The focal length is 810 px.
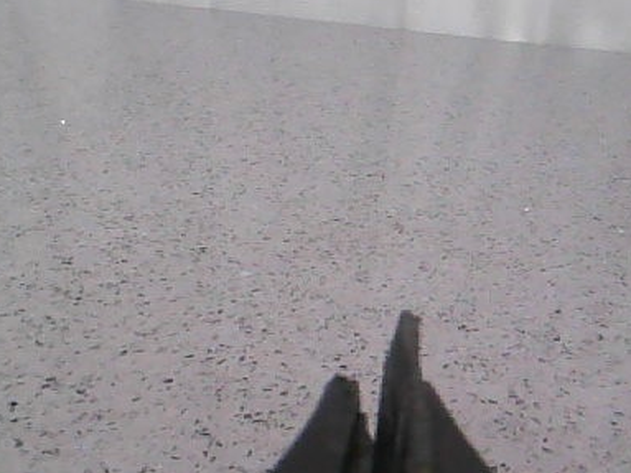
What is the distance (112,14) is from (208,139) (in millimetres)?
332

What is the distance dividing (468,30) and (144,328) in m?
0.56

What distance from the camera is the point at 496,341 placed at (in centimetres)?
27.5

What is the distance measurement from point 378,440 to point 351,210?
0.846ft

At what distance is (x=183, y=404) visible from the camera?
240mm

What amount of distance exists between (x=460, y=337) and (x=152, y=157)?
20.9cm

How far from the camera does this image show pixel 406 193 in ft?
1.30

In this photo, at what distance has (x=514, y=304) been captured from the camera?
11.79 inches

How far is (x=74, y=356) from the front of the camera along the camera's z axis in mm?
260

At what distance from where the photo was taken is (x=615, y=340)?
0.28 metres

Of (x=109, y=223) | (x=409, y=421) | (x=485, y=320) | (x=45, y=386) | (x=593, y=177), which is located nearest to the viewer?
(x=409, y=421)

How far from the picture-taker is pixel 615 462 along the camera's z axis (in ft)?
0.72

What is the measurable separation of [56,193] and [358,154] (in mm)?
157

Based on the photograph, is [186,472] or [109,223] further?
[109,223]

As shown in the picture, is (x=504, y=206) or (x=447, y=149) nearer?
(x=504, y=206)

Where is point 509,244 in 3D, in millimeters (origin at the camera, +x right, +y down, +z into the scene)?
(85, 4, 347)

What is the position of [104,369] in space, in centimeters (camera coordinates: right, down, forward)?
(-6.4, 4.1, 25.4)

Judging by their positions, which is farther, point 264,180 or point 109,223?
point 264,180

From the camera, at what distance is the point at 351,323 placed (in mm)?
284

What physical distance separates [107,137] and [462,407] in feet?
0.90

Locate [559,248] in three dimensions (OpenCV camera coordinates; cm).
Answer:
(10.7, 0.5, 34.6)

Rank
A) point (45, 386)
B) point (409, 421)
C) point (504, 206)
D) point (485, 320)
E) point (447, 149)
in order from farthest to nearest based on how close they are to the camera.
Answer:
point (447, 149), point (504, 206), point (485, 320), point (45, 386), point (409, 421)

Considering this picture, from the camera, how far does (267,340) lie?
0.27m
